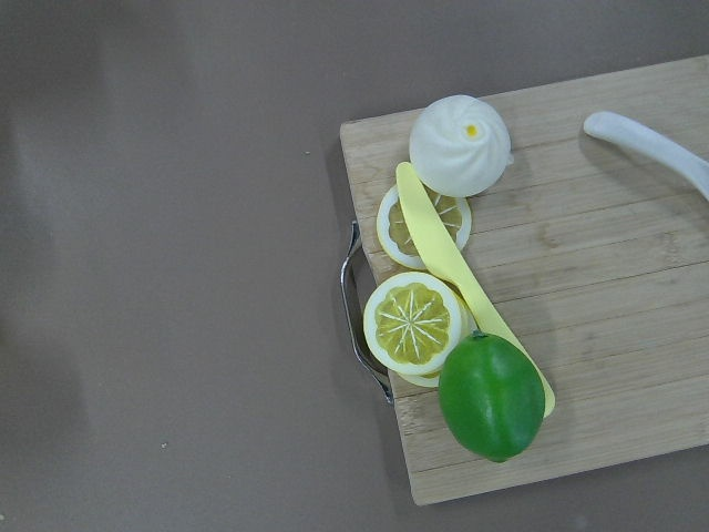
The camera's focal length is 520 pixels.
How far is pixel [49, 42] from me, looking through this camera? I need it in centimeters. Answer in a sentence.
Measured from the camera, pixel [49, 42] is 34.0 cm away.

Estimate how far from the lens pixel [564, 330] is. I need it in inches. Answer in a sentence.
Pixel [564, 330] has a depth from the camera of 12.4 in.

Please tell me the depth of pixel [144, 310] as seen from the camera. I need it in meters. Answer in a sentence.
From the lens, pixel [144, 310] is about 0.325 m away.

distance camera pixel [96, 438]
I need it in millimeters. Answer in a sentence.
The estimated depth of pixel [96, 438] from the camera is 317 mm.

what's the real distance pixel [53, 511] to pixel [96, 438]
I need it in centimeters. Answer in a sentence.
The direct distance between pixel [53, 511] and pixel [96, 438] works out to 5.0 cm.

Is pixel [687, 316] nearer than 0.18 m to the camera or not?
No

